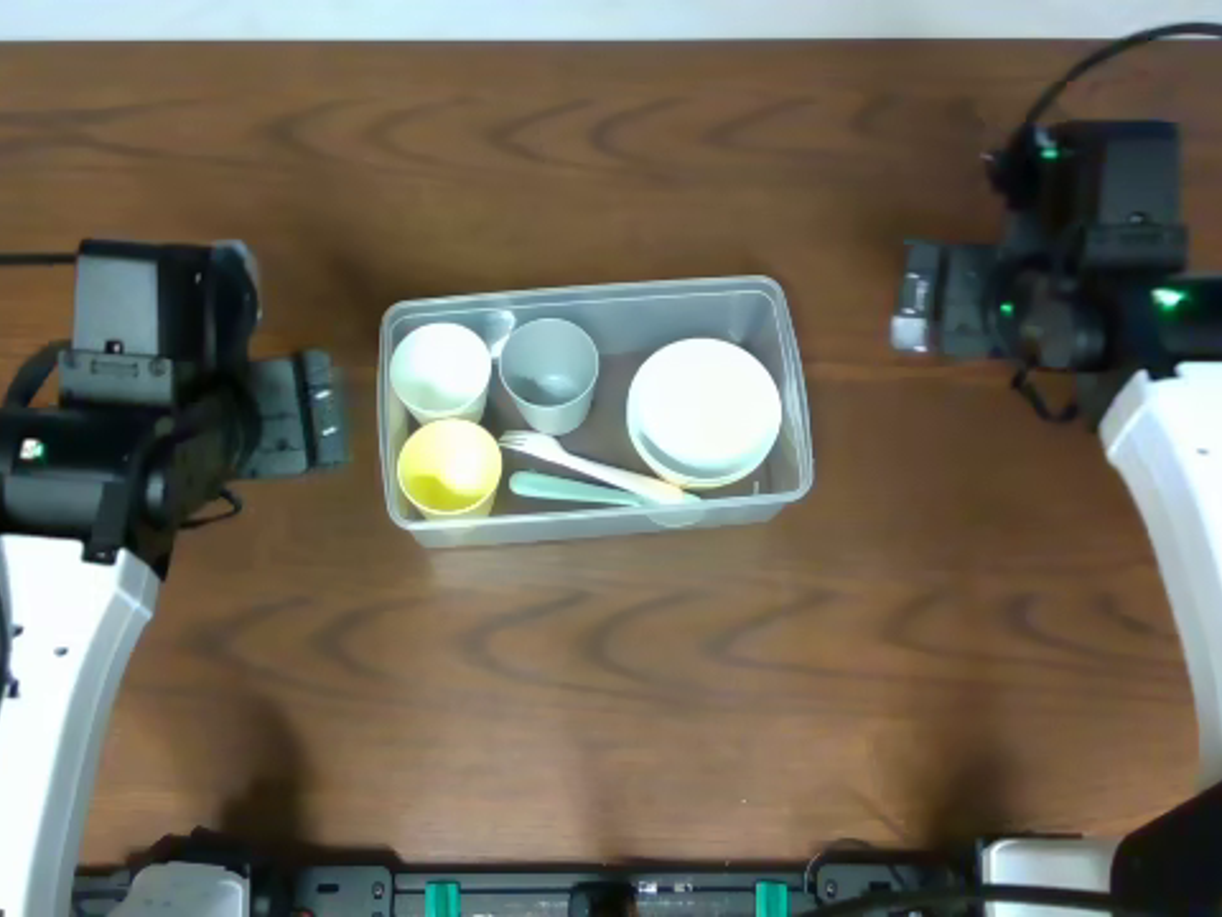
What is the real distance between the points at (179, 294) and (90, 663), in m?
0.174
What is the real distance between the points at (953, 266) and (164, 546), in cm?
47.3
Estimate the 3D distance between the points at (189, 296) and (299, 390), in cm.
11.3
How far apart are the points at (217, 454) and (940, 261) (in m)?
0.440
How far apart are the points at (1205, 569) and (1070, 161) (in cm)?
22.4
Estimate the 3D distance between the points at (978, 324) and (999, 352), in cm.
2.1
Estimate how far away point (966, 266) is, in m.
0.686
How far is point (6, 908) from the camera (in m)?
0.392
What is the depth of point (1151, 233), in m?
0.559
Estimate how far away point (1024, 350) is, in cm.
64.5
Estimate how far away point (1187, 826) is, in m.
0.435
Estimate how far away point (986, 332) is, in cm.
69.4
